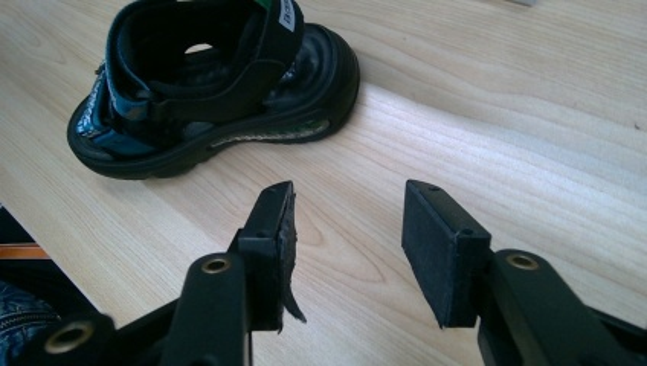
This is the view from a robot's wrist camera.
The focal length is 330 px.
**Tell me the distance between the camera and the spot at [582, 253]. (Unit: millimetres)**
about 154 mm

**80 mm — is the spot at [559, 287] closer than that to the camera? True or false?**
true

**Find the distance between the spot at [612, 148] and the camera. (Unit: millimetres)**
about 163 mm

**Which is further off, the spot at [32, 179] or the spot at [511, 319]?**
the spot at [32, 179]

